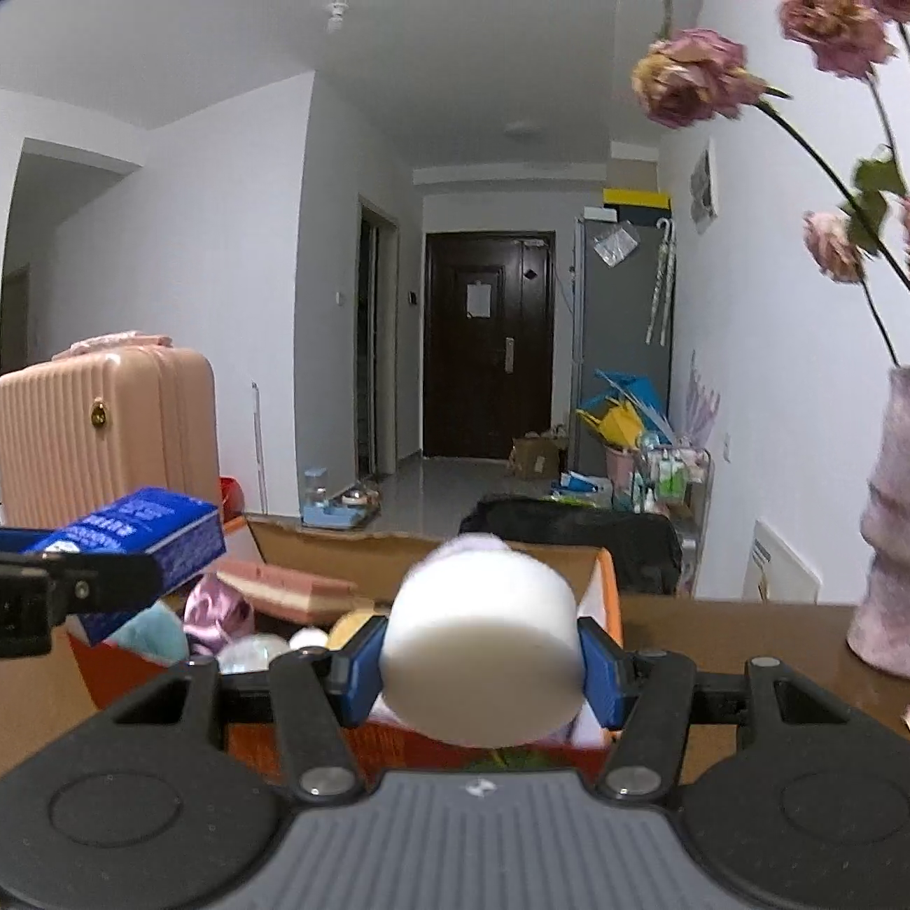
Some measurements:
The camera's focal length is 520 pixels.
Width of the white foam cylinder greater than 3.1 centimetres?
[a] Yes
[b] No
a
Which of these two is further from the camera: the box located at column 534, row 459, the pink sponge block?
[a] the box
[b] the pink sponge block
a
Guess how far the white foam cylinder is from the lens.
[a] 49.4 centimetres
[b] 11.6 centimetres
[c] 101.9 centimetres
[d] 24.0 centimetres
b
